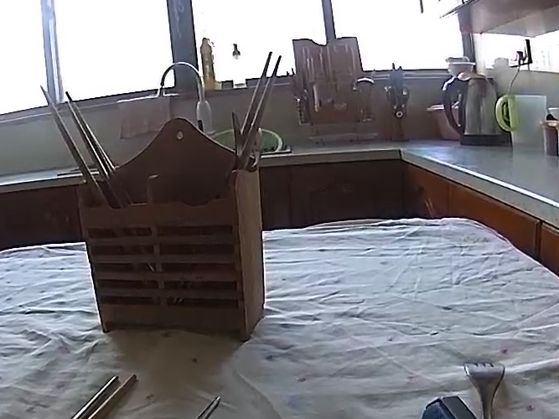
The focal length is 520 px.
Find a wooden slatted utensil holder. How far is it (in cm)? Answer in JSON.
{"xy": [179, 260], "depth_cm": 42.8}
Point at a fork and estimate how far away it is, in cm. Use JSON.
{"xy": [486, 374], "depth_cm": 28.8}
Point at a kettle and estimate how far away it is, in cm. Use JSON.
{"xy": [468, 94], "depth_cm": 146.2}
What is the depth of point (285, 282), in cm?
55.1
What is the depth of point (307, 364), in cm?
36.6
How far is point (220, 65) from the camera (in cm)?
209.8
